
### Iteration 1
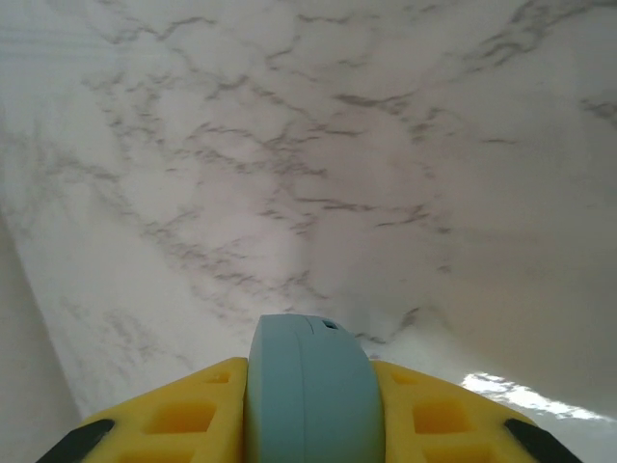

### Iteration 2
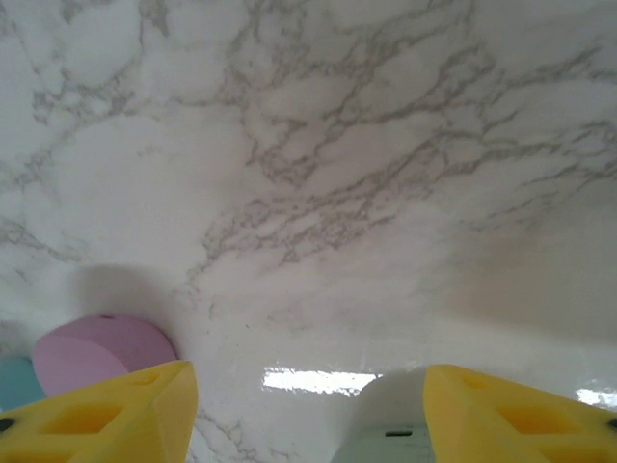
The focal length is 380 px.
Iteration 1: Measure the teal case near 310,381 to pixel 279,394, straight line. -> 6 millimetres
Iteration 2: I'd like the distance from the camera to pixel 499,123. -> 88 millimetres
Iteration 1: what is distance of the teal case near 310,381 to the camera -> 71 millimetres
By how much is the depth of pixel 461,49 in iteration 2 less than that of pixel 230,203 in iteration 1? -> 57 millimetres
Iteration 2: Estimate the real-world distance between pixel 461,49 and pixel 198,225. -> 95 millimetres
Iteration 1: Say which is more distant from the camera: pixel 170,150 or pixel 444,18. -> Pixel 170,150
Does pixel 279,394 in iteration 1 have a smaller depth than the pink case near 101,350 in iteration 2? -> Yes
